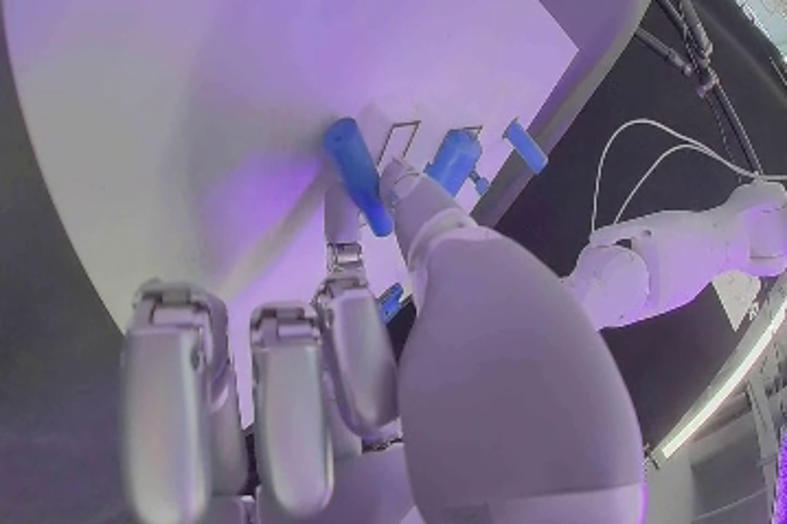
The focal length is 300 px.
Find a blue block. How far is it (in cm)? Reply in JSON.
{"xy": [457, 158], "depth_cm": 14.3}
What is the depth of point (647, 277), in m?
0.304
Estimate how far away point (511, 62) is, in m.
0.169
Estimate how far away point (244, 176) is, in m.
0.088
